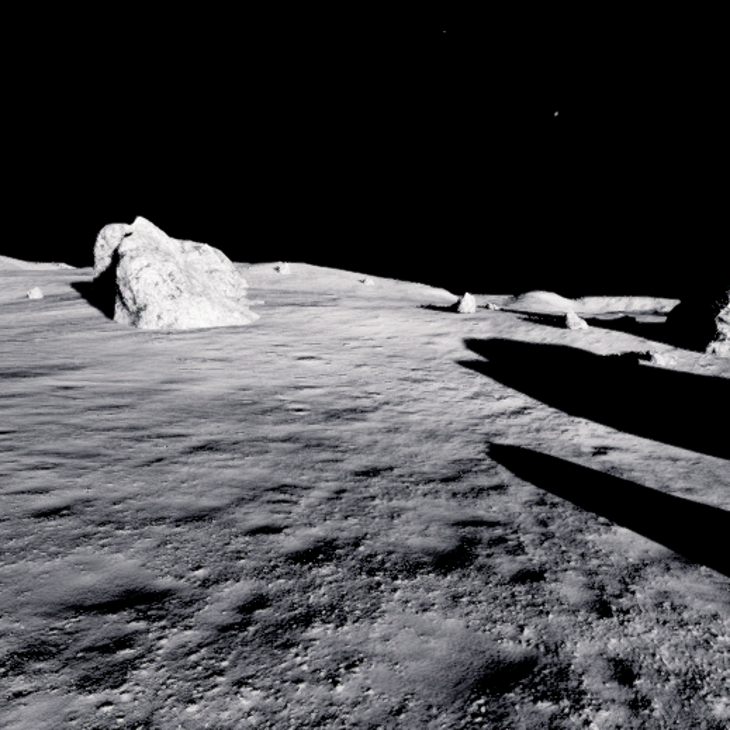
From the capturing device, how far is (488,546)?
296 inches

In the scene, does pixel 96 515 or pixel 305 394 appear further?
pixel 305 394

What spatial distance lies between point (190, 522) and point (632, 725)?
624 centimetres

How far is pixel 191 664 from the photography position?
4.33 metres

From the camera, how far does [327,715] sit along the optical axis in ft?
12.6

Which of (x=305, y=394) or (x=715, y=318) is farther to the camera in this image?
(x=715, y=318)

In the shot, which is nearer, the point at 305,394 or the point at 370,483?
the point at 370,483

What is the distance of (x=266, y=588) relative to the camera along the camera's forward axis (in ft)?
18.7

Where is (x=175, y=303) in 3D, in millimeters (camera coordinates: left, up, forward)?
(12481, 4078, 30944)

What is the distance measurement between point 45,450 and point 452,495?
8.79 m

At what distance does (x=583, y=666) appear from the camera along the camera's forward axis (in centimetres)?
466

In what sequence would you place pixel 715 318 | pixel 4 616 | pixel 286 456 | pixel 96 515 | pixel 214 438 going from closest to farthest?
pixel 4 616
pixel 96 515
pixel 286 456
pixel 214 438
pixel 715 318

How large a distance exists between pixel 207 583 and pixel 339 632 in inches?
72.3

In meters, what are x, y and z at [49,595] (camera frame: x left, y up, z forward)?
(3.42, -2.53, 5.20)

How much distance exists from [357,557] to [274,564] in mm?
1211

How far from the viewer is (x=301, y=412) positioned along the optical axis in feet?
51.2

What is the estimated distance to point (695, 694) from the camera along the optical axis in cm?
435

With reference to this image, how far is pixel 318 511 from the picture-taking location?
8.30m

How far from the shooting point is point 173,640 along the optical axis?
15.2ft

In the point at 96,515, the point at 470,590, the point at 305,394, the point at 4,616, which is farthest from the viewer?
the point at 305,394

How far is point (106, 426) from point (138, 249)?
2300 centimetres

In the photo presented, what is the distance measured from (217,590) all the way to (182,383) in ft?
44.8

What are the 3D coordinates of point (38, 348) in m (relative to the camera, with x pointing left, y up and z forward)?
(15.85, 0.80, 23.29)
